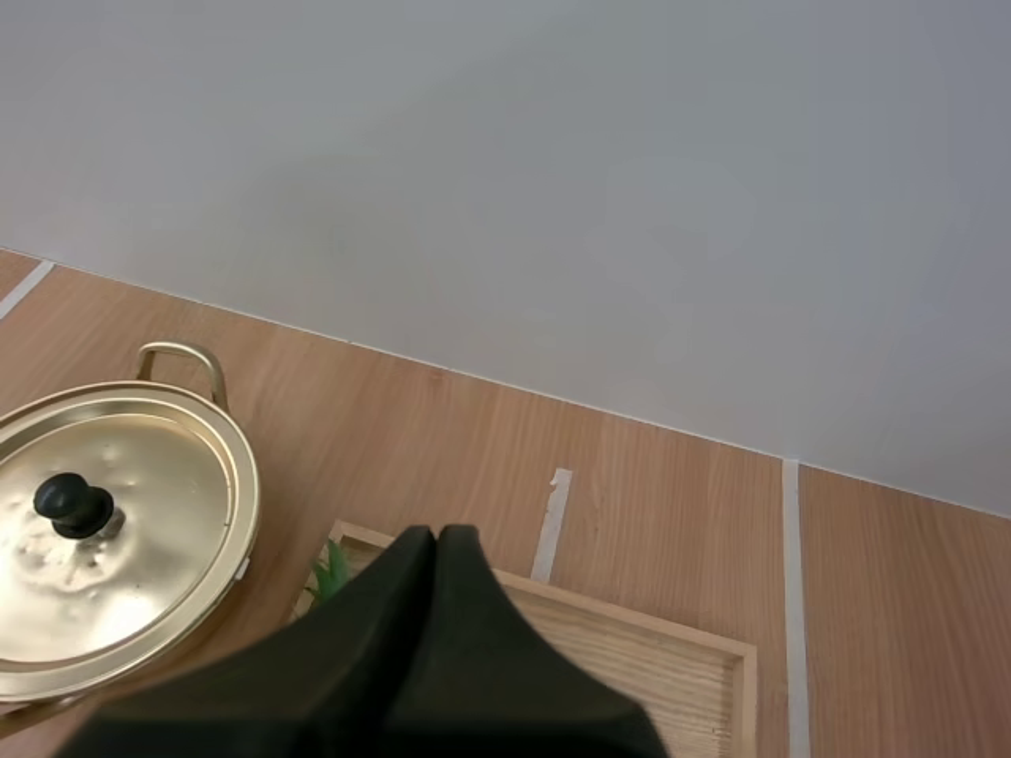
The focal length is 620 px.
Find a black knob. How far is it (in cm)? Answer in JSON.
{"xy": [79, 509], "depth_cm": 28.9}
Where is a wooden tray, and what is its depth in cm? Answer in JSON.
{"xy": [692, 678], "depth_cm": 35.2}
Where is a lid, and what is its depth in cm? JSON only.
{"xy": [131, 488], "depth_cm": 32.0}
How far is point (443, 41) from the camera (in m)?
0.266
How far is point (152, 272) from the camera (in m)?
0.475
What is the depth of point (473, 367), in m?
0.468
